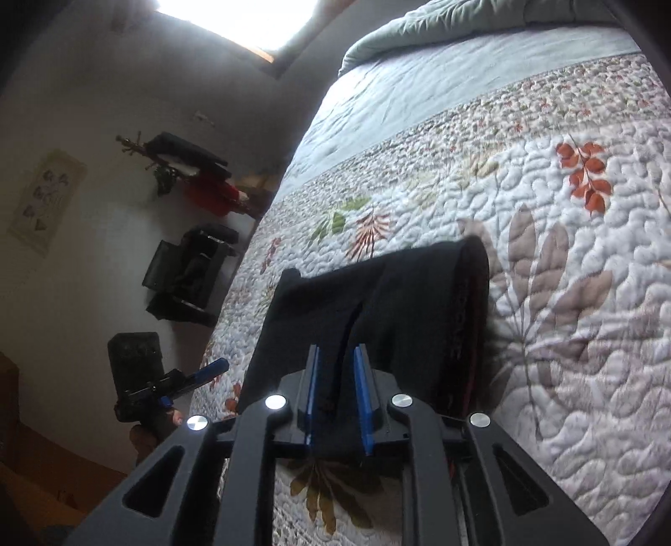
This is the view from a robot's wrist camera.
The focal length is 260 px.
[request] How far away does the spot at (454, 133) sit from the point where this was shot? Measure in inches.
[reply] Around 11.7 in
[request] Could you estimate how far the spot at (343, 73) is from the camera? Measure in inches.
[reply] Around 41.0 in
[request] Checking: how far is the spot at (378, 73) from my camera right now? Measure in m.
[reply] Around 0.697 m
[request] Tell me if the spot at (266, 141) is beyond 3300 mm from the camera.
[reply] No
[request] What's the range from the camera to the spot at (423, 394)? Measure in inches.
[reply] Around 5.5 in
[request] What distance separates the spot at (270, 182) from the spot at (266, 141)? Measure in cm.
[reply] Around 48.3 cm
